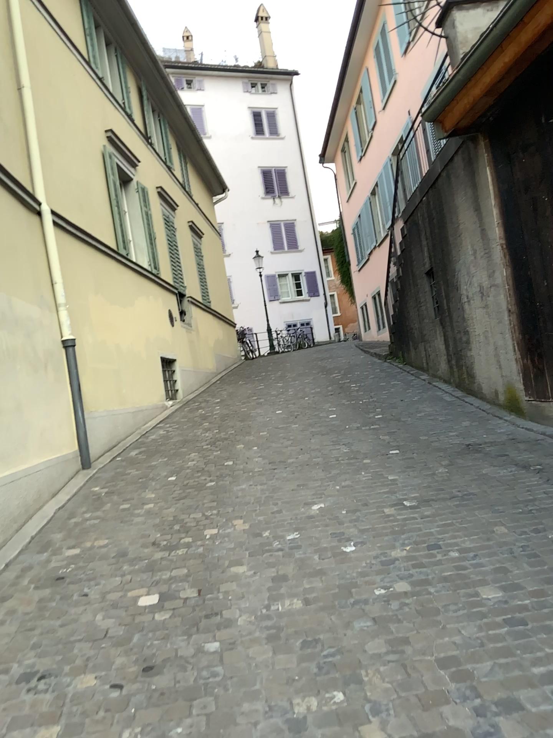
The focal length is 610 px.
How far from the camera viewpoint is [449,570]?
3.15 m

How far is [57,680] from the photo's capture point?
2.58 meters

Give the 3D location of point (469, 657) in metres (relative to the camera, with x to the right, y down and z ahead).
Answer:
(0.74, 1.12, 2.38)

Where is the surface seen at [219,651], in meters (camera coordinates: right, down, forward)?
(-0.25, 1.22, 2.65)

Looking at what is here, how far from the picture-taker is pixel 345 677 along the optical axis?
235cm

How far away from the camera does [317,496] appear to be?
15.5 ft

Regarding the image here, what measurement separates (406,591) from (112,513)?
2640mm

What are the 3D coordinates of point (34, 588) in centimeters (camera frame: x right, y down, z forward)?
(-141, 128, 357)

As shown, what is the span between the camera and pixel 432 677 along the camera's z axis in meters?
2.28

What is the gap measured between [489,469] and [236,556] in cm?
229

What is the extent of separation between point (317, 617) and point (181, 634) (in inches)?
24.8

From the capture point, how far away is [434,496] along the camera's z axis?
4.39 m

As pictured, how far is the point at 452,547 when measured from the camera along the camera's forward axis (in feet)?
11.3

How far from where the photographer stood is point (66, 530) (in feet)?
14.8

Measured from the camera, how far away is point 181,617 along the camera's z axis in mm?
3010
